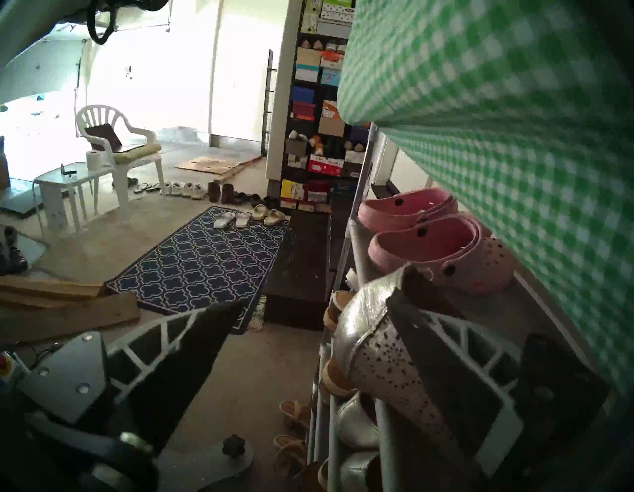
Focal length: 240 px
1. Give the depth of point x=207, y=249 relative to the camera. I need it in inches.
59.6 in
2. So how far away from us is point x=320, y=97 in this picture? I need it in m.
1.757 m
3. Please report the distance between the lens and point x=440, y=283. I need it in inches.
11.7 in
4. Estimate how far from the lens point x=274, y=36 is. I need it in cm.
361.3 cm
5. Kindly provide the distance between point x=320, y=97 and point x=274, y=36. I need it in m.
3.082 m
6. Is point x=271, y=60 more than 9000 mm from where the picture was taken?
No
